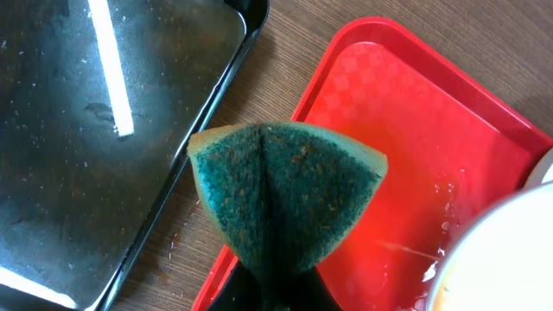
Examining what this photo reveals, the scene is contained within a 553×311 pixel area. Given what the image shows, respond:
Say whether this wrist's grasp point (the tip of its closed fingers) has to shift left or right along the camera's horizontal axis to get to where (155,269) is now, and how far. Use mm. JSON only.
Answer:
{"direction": "left", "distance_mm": 85}

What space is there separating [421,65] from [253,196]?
9.17 inches

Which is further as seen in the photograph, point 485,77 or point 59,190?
point 485,77

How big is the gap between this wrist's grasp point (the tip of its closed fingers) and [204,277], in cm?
13.5

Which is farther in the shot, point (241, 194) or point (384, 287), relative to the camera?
point (384, 287)

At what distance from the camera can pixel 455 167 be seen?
257 millimetres

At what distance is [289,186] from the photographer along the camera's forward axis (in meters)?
0.07

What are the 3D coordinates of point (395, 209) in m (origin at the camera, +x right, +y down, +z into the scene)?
(0.102, 0.046, 0.242)

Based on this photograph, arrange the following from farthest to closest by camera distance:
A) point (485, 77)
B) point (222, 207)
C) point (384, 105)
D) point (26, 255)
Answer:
point (485, 77) > point (384, 105) > point (26, 255) > point (222, 207)

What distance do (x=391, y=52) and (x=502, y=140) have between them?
0.14m

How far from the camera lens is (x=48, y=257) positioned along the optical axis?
17.9 cm

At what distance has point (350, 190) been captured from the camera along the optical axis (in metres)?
0.07

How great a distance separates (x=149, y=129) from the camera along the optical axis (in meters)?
0.19

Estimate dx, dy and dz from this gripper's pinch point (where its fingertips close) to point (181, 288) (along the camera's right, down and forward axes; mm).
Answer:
(-68, 62, 106)

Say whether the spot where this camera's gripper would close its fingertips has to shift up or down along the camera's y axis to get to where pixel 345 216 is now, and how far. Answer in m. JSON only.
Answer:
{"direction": "up", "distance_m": 0.019}

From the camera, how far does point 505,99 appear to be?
0.27 metres

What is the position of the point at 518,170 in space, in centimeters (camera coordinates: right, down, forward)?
(23.8, 1.4, 27.4)

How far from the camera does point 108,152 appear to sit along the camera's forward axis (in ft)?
0.61

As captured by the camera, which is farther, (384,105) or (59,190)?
(384,105)

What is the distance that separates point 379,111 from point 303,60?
7.7 centimetres

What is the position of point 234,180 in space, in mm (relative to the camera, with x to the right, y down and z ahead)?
(-10, 6, 69)

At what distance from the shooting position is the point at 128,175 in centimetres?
19.0

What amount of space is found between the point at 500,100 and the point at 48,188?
1.197ft

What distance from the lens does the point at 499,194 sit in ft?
0.88

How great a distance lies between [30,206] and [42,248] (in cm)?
2.8

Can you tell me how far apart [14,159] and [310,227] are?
204 mm

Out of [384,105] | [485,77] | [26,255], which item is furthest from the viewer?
[485,77]
